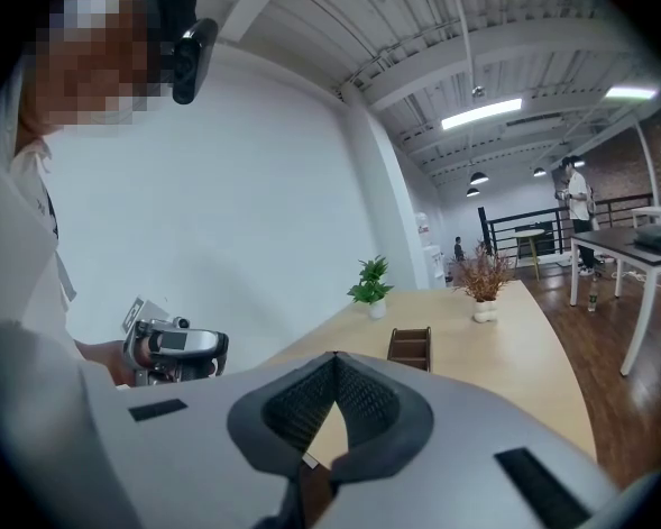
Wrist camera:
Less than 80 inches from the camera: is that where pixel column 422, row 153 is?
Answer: no
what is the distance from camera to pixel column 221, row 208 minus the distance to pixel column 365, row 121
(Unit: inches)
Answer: -26.0 inches
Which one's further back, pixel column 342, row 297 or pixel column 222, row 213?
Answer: pixel column 342, row 297
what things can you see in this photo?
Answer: there's a wooden table with a green plant, a vase of dried reddish stems and a small brown compartment box, plus a black gripper, people, a desk and ceiling lights.
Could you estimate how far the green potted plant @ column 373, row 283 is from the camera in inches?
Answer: 29.0 inches
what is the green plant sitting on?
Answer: the light wood table
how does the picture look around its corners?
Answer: dark and rounded off
